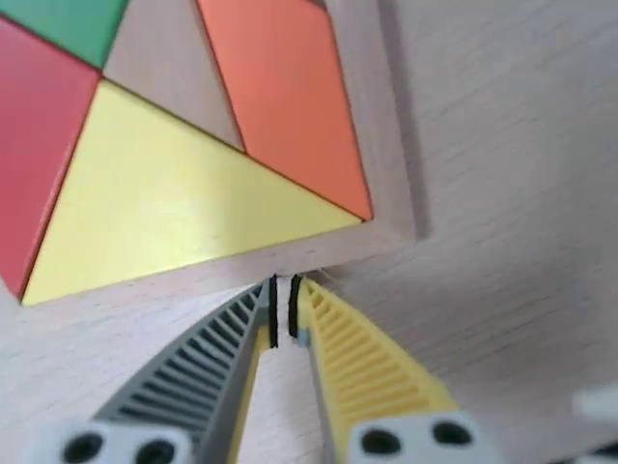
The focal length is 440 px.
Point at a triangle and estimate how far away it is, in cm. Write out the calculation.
Location: (157, 197)
Endpoints: (153, 105), (191, 263)
Size in pixels = sqrt((191 - 153)^2 + (263 - 105)^2) = 163 px
Actual size: about 4.2 cm
Distance from the camera = focal length * actual size / size in pixels = 440 * 4.2 / 163 = 11.3 cm
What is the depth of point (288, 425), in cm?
15.0
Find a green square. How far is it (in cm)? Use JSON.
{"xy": [82, 26], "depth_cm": 9.5}
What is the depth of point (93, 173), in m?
0.11
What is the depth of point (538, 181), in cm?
11.7
